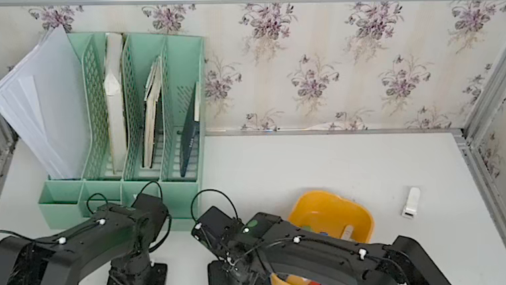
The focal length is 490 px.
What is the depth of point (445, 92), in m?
1.20
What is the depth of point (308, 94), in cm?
120.7
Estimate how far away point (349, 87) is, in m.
1.19
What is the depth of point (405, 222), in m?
1.07
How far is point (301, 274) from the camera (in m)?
0.64
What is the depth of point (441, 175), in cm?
114.9
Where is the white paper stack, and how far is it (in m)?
(46, 98), 0.965 m
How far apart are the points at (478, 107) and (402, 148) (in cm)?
20.9
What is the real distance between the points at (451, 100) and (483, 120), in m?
0.10
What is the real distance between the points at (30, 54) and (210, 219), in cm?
51.0
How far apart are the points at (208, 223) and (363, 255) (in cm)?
27.2
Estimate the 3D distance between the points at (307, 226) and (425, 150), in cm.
42.3
